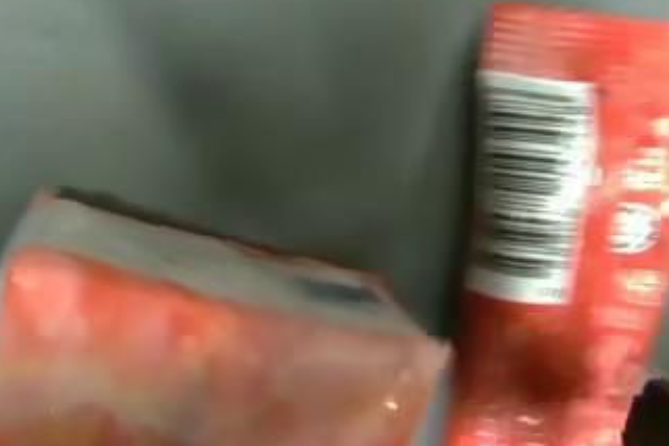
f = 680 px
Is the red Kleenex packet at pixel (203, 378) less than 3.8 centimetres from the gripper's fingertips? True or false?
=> True
